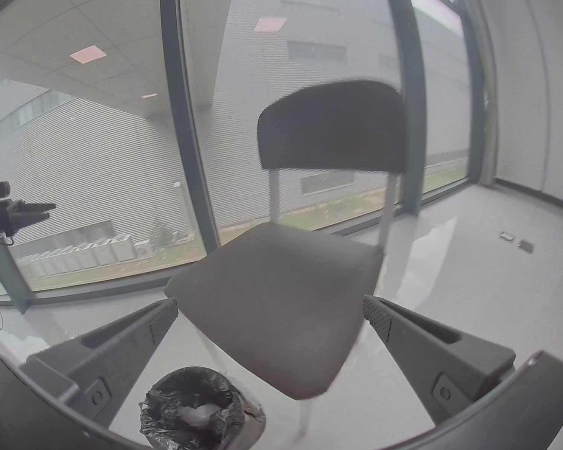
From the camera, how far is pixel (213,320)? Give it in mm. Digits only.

289

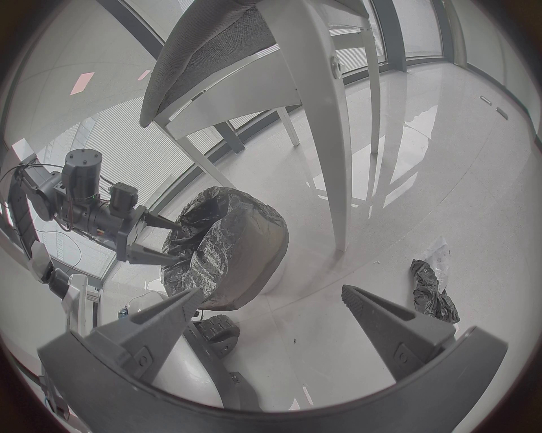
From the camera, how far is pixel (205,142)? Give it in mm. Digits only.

846

